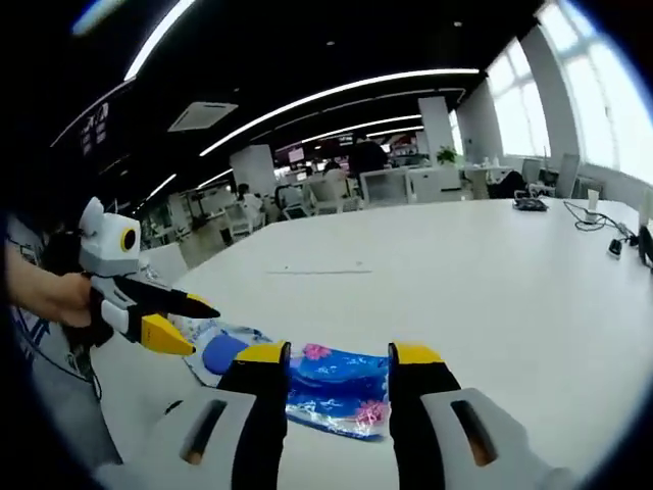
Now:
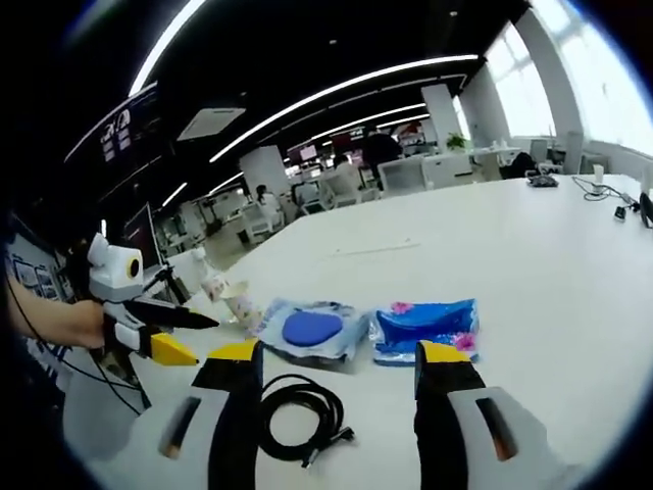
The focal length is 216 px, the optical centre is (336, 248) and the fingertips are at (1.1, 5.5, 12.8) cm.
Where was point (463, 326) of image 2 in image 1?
[376, 394]
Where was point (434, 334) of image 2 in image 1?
[342, 395]
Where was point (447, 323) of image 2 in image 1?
[358, 386]
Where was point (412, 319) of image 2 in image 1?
[321, 372]
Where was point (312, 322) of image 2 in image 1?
[229, 349]
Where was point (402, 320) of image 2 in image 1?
[310, 370]
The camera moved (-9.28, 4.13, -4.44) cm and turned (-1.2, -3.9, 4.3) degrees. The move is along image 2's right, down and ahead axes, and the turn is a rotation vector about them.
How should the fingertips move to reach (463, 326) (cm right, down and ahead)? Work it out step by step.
In image 1: (376, 394)
Lens distortion: too large to triangulate
Estimated depth ~ 21.9 cm
Right of the camera ~ 15.6 cm
Down from the camera ~ 9.5 cm
From the fingertips = (right, down, depth) - fingertips = (15.6, 9.5, 21.9) - (1.1, 5.5, 12.8) = (14.5, 4.0, 9.1) cm
Would closing now pinch that exact spot? no
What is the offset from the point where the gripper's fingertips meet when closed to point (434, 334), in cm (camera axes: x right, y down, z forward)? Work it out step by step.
In image 1: (342, 395)
Lens distortion: too large to triangulate
Estimated depth ~ 23.2 cm
Right of the camera ~ 12.1 cm
Down from the camera ~ 10.6 cm
From the fingertips = (right, down, depth) - fingertips = (12.1, 10.6, 23.2) - (1.1, 5.5, 12.8) = (11.0, 5.1, 10.4) cm
Would closing now pinch that exact spot? no
